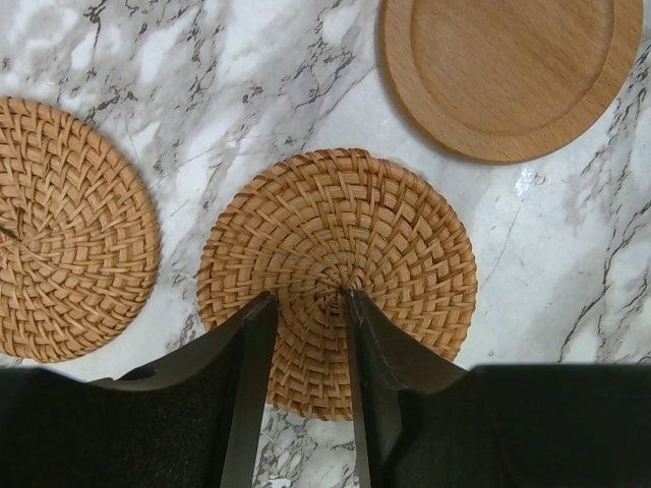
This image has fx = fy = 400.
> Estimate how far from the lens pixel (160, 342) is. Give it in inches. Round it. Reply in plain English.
Measured from the camera, pixel (160, 342) is 6 in away.
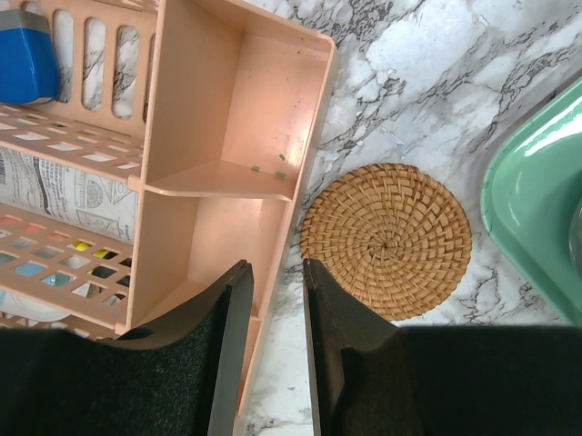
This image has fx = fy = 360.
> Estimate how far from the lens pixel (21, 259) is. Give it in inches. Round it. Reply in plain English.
Measured from the camera, pixel (21, 259) is 8 in away.
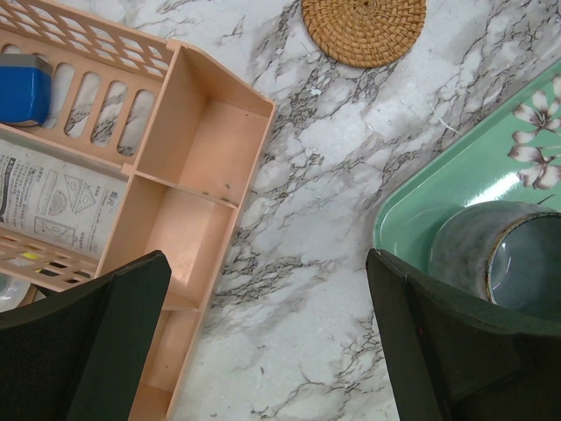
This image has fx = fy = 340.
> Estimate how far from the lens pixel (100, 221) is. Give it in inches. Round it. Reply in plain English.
Measured from the camera, pixel (100, 221) is 11 in away.
